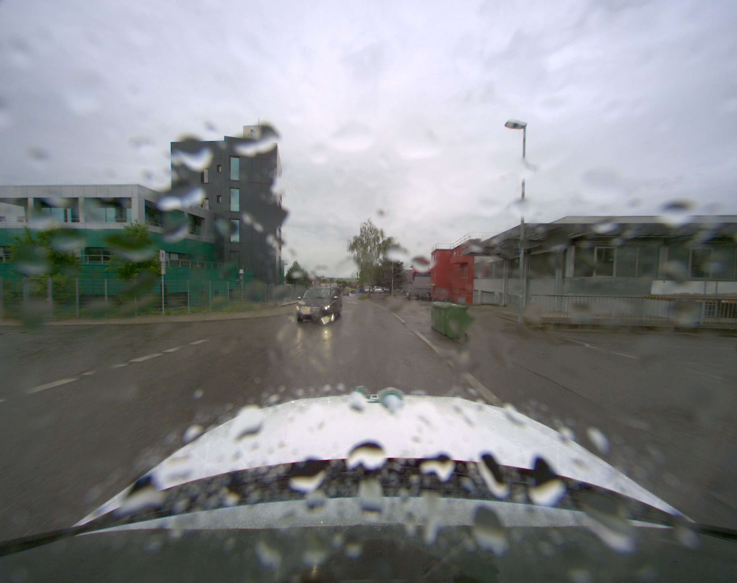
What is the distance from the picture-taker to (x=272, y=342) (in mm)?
8630

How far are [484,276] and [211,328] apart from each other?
1227 inches

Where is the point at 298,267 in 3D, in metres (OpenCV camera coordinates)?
(-18.07, -5.42, 66.58)

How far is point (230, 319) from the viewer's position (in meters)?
16.2

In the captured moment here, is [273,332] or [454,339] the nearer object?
[454,339]

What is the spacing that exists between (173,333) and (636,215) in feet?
83.4

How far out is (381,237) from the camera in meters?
50.5

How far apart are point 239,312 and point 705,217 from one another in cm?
3001

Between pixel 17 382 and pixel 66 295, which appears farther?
pixel 66 295

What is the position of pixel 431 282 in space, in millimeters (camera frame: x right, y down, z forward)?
(12535, -1640, 59781)

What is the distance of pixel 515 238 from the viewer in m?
18.0

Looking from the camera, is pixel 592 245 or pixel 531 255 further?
pixel 531 255

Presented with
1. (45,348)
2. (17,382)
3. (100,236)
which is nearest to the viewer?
(17,382)

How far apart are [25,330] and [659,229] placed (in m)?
29.4

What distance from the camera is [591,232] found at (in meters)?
14.4

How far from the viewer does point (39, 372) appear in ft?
18.2

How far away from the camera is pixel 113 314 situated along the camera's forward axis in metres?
15.6

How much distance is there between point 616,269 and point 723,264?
5976 mm

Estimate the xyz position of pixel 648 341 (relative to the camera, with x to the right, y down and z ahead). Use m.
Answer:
(8.30, 1.53, 8.31)

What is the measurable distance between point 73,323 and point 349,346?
47.7 feet

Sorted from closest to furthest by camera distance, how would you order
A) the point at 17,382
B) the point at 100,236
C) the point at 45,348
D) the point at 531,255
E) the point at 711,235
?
1. the point at 17,382
2. the point at 45,348
3. the point at 711,235
4. the point at 531,255
5. the point at 100,236

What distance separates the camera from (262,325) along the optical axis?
518 inches

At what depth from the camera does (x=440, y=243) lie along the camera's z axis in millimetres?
52369
